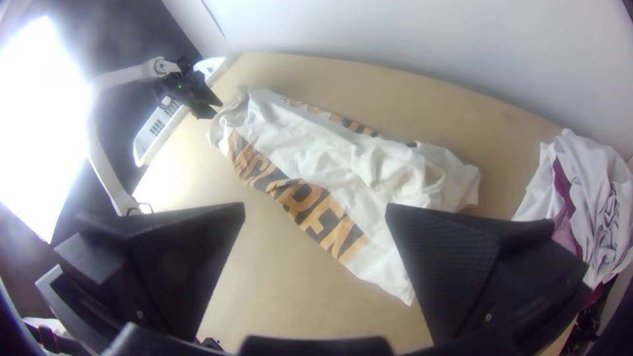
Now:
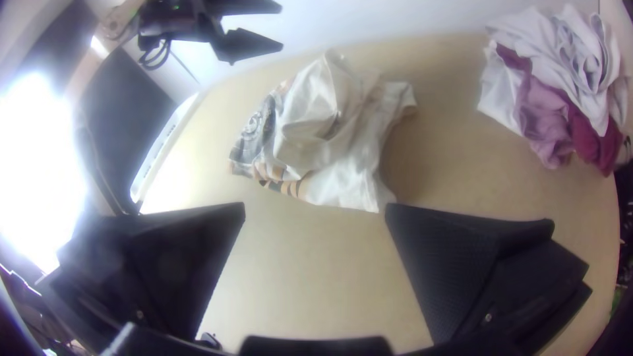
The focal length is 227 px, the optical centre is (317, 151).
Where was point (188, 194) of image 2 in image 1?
[201, 188]
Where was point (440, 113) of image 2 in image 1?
[480, 208]
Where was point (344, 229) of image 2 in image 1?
[363, 295]
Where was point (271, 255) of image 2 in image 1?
[289, 294]
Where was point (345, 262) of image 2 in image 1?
[356, 321]
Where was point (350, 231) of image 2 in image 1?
[368, 298]
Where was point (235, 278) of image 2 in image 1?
[247, 302]
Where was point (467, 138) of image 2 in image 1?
hidden
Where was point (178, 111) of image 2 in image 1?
[198, 66]
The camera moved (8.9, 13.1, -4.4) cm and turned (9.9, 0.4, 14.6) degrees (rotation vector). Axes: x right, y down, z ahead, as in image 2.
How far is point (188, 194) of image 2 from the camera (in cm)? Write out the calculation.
Same point in image 1: (201, 188)
Lens distortion: too large to triangulate
Depth by eye ≈ 51.5 cm
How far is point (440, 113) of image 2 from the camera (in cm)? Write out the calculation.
Same point in image 1: (480, 208)
Lens distortion: too large to triangulate
Depth by eye ≈ 31.9 cm
